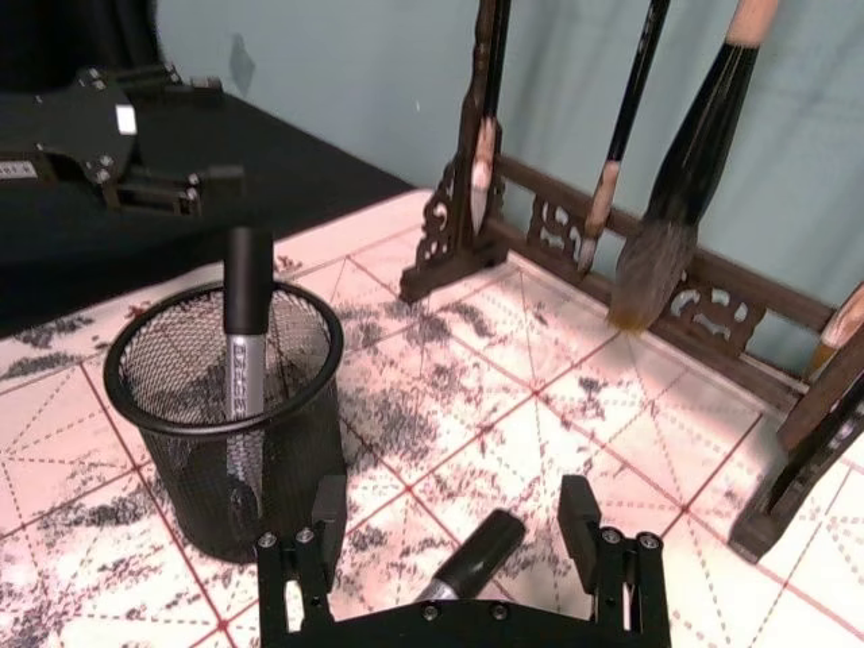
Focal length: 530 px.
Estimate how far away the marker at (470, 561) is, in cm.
21.9
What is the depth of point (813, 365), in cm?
23.0
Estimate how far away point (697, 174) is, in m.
0.226
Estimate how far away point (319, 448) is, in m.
0.222
